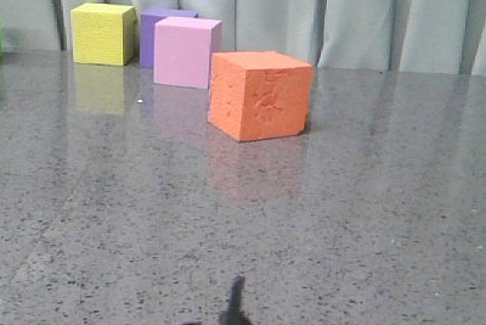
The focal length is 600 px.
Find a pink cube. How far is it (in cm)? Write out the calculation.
Position in the image: (186, 40)
Endpoints: (185, 86), (188, 19)
Span in pixels = √((188 − 185)² + (86 − 19)²) = 67 px
Real span ≈ 6.7 cm
Depth = focal length × real span / span in pixels = 600 × 6.7 / 67 = 60.0 cm
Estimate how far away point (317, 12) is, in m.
0.722
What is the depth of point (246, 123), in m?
0.481
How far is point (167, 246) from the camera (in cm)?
32.9
